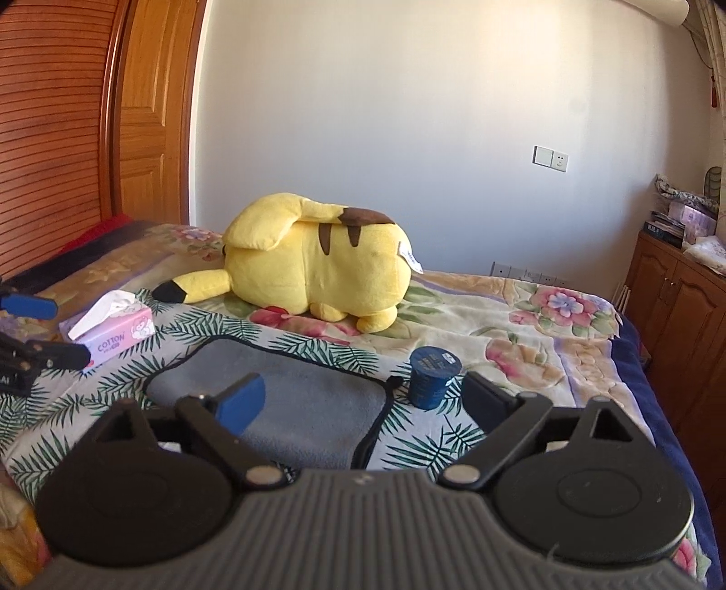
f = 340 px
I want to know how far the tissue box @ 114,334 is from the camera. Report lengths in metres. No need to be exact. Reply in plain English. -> The tissue box @ 114,334 appears at a camera distance of 0.40 m.
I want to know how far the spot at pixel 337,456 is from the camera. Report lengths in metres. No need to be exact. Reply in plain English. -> The spot at pixel 337,456 appears at a camera distance of 0.31 m.
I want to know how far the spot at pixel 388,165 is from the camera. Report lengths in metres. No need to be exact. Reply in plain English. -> The spot at pixel 388,165 appears at a camera distance of 1.48 m.
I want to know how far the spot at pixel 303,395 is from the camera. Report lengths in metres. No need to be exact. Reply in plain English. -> The spot at pixel 303,395 appears at a camera distance of 0.41 m.
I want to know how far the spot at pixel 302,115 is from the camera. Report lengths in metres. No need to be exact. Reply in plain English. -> The spot at pixel 302,115 appears at a camera distance of 1.47 m.
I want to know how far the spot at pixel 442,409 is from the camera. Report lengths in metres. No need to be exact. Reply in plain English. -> The spot at pixel 442,409 appears at a camera distance of 0.43 m.
